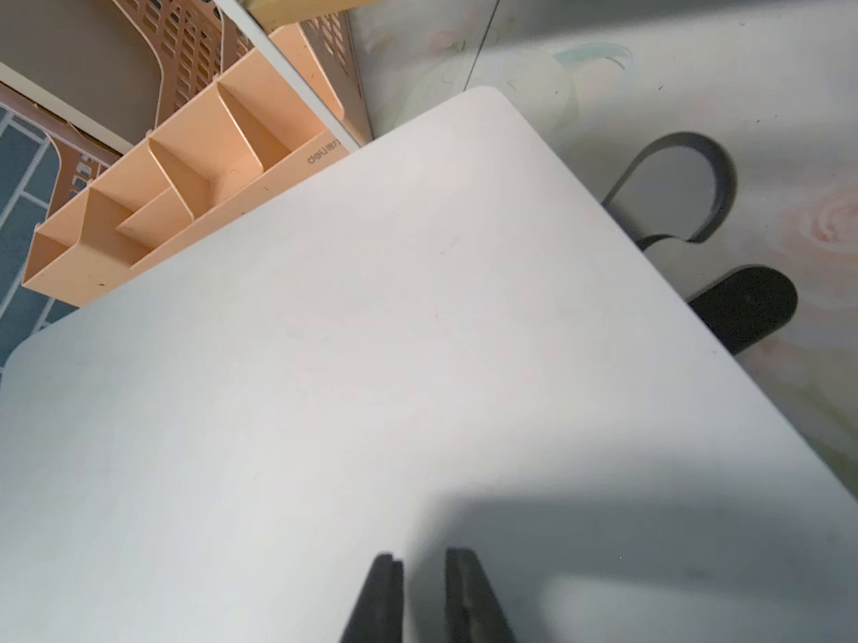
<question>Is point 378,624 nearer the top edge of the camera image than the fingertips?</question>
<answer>No</answer>
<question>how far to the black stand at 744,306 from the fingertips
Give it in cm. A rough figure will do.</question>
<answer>20 centimeters</answer>
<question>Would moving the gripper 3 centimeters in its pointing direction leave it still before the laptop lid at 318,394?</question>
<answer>Yes</answer>
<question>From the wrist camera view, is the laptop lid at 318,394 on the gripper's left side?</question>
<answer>Yes</answer>
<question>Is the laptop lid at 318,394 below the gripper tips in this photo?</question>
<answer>No</answer>
